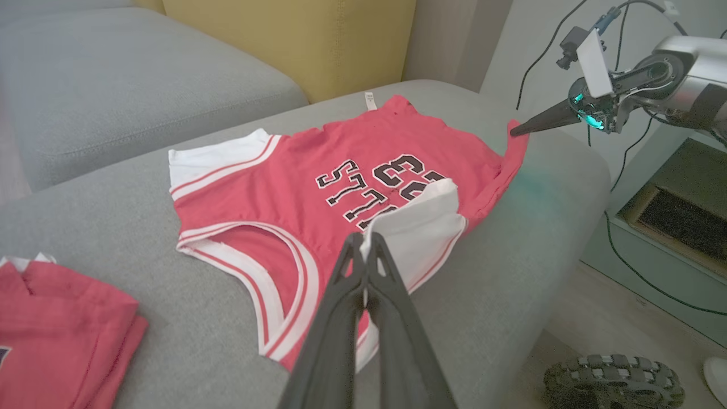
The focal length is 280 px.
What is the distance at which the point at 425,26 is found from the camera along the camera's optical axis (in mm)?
775

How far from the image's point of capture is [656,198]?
2.263ft

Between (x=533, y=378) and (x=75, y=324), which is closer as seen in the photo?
(x=75, y=324)

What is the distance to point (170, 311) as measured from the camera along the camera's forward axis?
219 millimetres

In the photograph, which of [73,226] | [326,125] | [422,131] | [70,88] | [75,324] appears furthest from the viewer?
[70,88]

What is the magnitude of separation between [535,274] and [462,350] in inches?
5.82

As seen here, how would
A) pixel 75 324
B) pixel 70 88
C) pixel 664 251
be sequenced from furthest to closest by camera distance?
pixel 664 251
pixel 70 88
pixel 75 324

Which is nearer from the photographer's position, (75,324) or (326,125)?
(75,324)

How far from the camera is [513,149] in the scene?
377 millimetres

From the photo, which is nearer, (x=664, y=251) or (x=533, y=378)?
(x=533, y=378)

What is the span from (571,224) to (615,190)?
18.80 inches

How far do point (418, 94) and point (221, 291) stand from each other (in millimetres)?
559

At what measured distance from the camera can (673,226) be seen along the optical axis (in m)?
0.675

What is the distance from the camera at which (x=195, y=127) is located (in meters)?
0.535

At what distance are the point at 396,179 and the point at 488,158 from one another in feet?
0.556

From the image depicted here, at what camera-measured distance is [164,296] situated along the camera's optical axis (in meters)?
0.226

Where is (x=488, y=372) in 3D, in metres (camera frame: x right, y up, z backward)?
(0.112, -0.139, -0.244)

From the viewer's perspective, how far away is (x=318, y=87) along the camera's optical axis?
0.732 m

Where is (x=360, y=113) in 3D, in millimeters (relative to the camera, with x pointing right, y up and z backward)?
(-5, 186, -498)

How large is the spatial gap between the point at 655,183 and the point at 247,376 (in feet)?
3.241

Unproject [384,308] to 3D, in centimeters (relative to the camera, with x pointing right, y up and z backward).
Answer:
(0.6, -2.5, -7.5)

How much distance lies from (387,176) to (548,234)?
230 mm

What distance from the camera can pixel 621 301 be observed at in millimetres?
731
